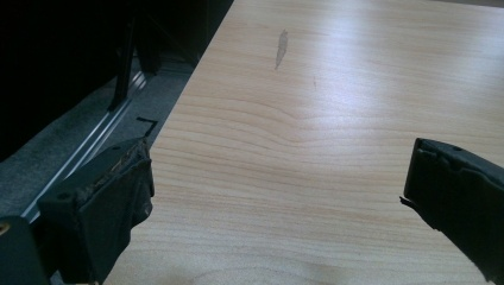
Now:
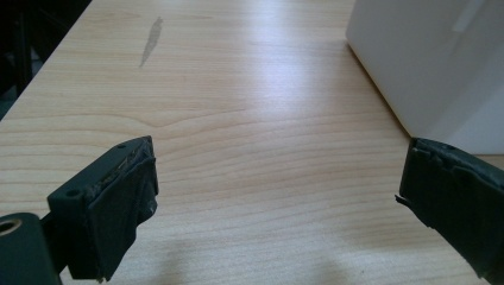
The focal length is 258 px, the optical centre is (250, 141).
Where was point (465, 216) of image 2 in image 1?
on the gripper
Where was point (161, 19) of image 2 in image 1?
[286, 32]
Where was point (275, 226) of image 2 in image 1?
[413, 218]
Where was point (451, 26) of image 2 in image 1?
out of view
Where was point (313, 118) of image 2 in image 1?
[438, 134]
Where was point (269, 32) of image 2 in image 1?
[384, 52]
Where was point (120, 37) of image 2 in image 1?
[255, 43]
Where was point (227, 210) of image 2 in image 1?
[368, 196]
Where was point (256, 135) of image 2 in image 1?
[385, 140]
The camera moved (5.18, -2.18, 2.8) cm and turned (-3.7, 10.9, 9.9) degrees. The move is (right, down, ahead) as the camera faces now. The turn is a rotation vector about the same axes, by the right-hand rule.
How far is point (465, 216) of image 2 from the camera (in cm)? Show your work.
Match in image 1: it moves with the camera, so can't triangulate
Estimated depth ≈ 6.8 cm
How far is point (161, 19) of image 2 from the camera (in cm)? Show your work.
Match in image 1: (286, 32)
Lens distortion: small
With the camera's turn undone = (286, 32) rotated by (3.7, -10.9, -9.9) degrees = (216, 12)
Parallax in x = 216 - 161 = 55 px
Pixels from centre = 216 - 250 = -34 px
Depth = (focal length * move right - pixels from centre * move ahead) / parallax = (258 * 5.18 - (-34) * 2.8) / 55 = (1336.44 - (-95.2)) / 55 = 1431.64 / 55 = 26.0 cm
